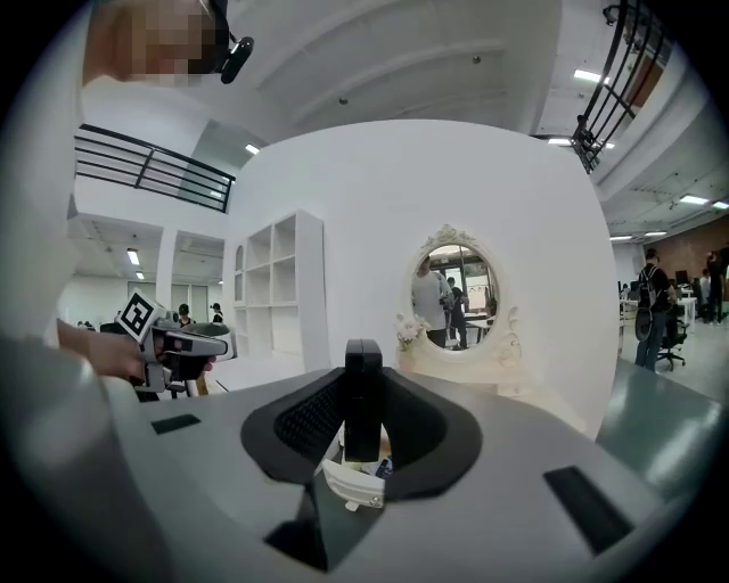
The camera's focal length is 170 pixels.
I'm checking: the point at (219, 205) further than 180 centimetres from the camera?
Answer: Yes.
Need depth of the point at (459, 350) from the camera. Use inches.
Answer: 32.0 inches.
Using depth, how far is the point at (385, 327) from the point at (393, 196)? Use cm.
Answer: 80.4 centimetres.
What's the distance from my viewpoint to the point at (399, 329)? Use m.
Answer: 0.809 metres.
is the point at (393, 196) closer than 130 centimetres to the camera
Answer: Yes.
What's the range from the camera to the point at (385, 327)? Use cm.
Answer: 100.2 centimetres.
